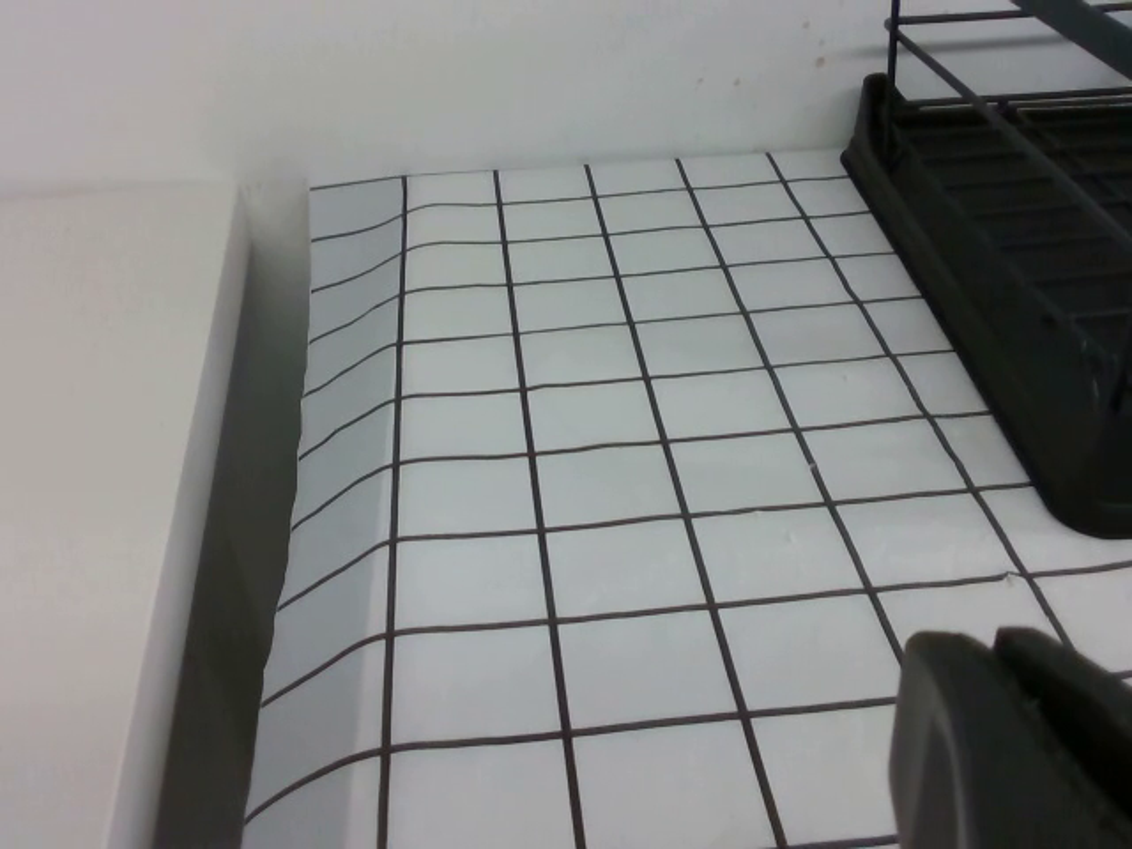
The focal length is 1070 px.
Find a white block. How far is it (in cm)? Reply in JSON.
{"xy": [107, 497], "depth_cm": 38.0}
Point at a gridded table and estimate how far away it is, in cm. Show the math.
Position in the image: (584, 533)
Opposite edges: (298, 500), (1037, 500)
Apparent size = 1037 - 298 = 739 px
Actual size ≈ 25.9 cm
Depth = focal length · actual size / apparent size = 1070 · 25.9 / 739 = 37.5 cm
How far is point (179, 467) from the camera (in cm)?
39.3
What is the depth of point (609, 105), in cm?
56.3
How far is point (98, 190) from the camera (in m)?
0.560
